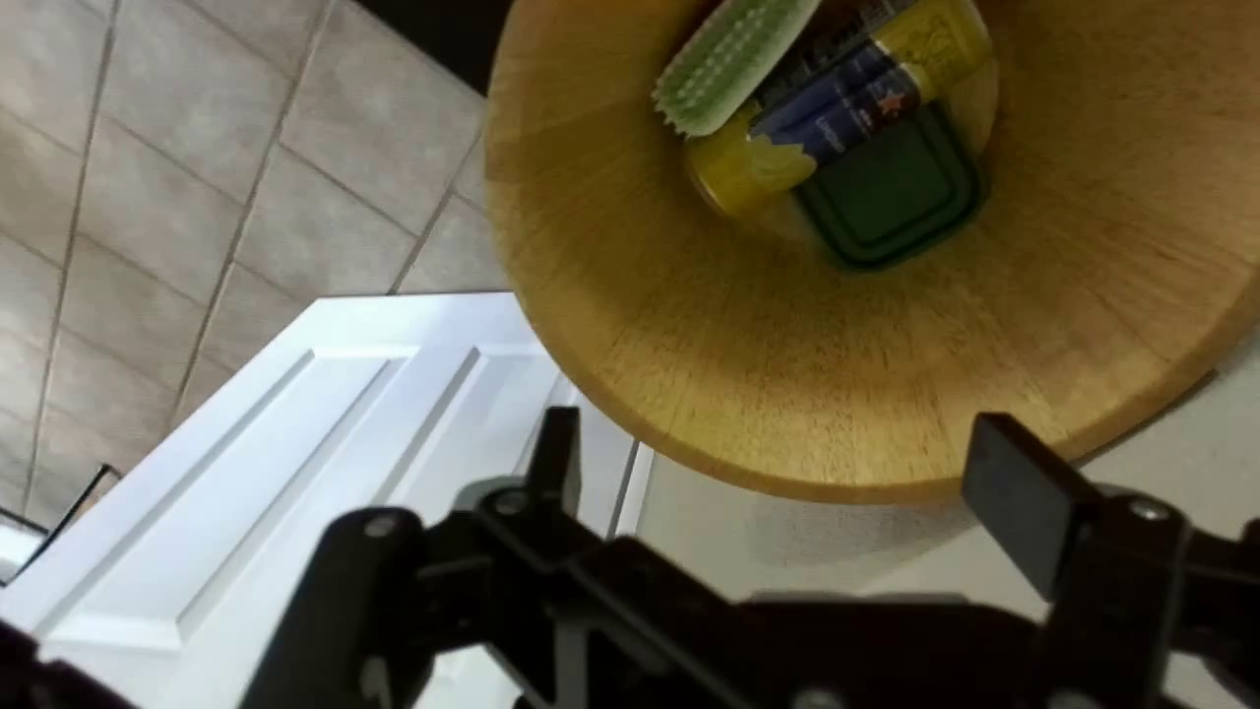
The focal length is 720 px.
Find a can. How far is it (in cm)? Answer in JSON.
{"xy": [850, 85], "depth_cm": 33.3}
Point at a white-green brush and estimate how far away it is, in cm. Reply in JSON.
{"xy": [750, 31], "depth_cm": 32.5}
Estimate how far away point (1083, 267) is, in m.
0.34
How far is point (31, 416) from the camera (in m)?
1.93
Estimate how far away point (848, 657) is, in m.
0.09
